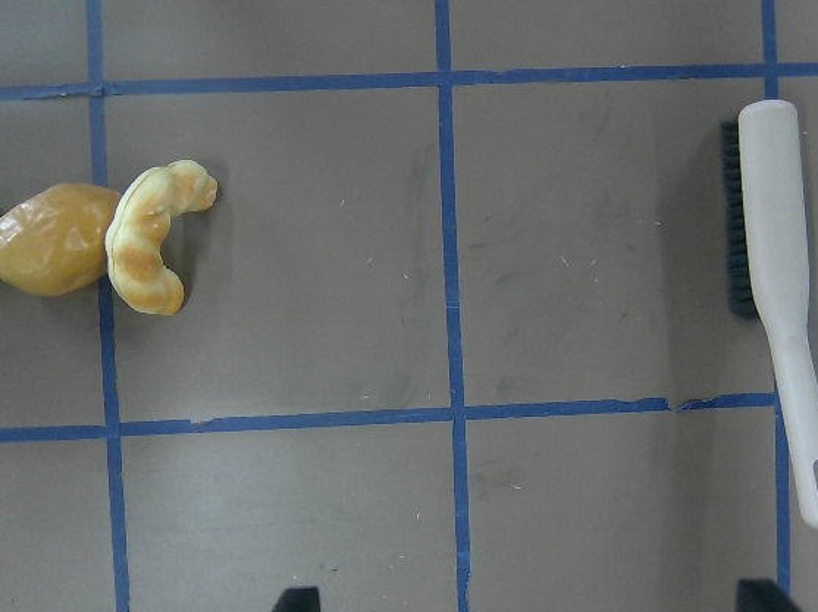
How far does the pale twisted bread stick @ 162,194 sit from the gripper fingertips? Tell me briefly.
Around 37.4 cm to the pale twisted bread stick @ 162,194.

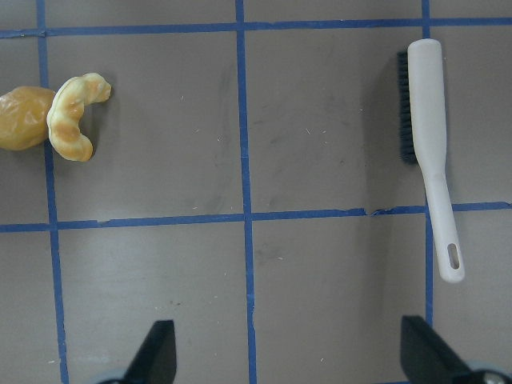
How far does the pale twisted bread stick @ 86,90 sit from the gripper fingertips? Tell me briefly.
Around 37.2 cm to the pale twisted bread stick @ 86,90.

